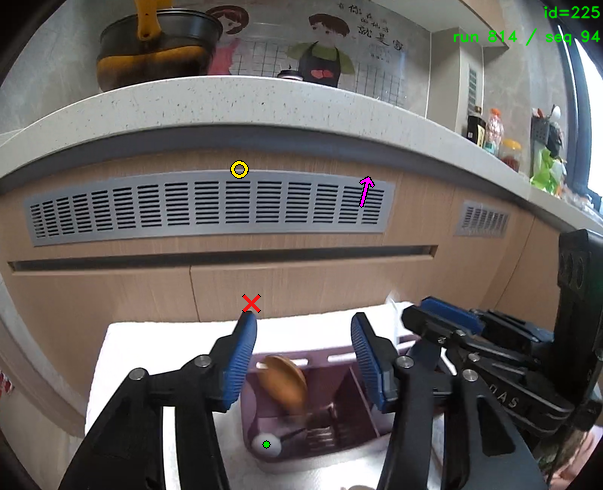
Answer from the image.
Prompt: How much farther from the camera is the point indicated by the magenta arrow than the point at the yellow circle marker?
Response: 0.050 m.

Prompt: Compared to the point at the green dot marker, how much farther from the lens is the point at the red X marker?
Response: Roughly 0.230 m.

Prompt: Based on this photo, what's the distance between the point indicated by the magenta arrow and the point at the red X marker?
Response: ~0.251 m

